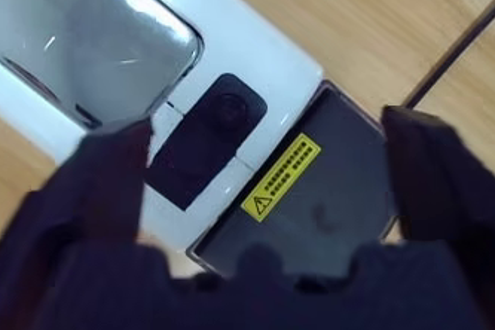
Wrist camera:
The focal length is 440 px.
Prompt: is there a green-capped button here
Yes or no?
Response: no

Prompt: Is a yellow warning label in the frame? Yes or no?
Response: yes

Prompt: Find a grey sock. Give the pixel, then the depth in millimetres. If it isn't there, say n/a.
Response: n/a

